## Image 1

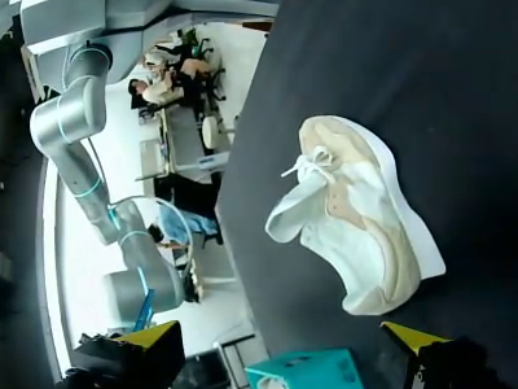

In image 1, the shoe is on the right.
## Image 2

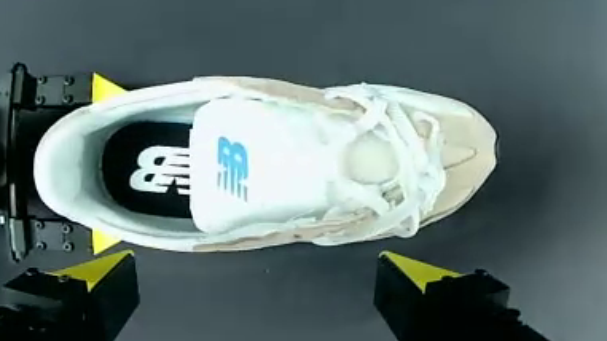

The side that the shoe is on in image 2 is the left.
